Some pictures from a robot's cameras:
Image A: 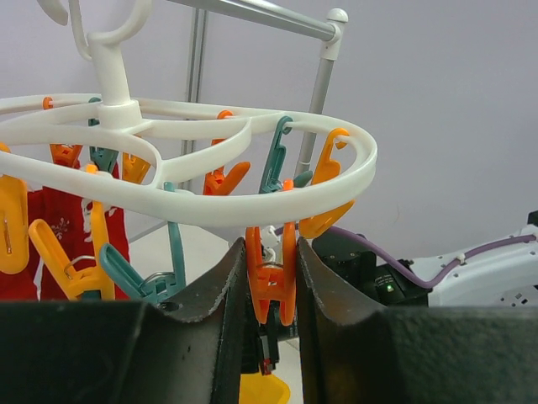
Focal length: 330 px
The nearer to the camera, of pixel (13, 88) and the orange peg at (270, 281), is the orange peg at (270, 281).
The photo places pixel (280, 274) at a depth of 0.14 m.
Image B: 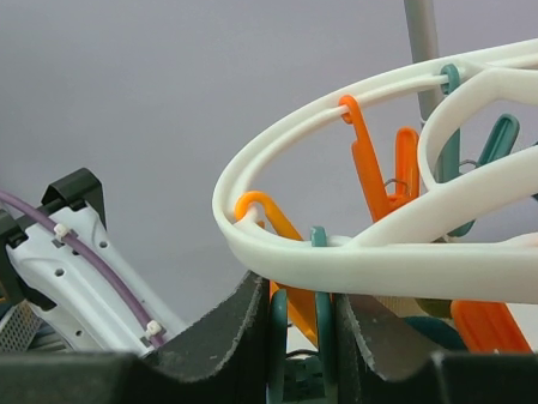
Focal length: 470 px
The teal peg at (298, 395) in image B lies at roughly 0.11 m from the camera.
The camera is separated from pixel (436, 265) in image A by 0.40 m.
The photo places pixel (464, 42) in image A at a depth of 0.61 m.
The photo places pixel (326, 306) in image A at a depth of 0.07 m.
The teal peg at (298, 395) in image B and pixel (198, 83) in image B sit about 0.59 m from each other.
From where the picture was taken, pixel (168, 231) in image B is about 0.77 m away.
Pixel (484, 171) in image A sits 0.67 m from the camera.
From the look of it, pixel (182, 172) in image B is 0.72 m from the camera.
